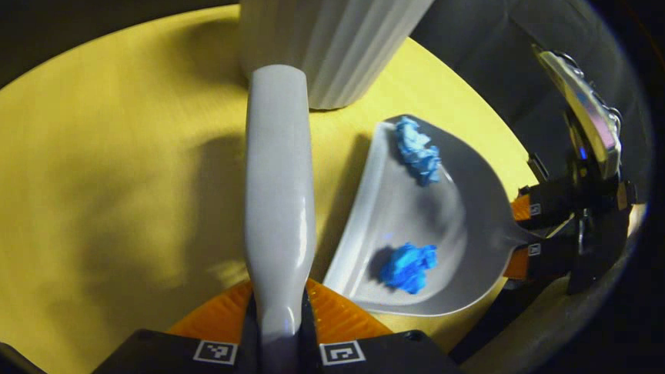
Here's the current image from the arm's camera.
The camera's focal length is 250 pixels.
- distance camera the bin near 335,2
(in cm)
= 14.1
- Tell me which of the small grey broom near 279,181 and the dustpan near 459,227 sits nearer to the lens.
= small grey broom
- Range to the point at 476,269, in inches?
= 8.8
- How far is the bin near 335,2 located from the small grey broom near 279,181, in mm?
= 163
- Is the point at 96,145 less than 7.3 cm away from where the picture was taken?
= No
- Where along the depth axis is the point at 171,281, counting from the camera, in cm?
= 15.6
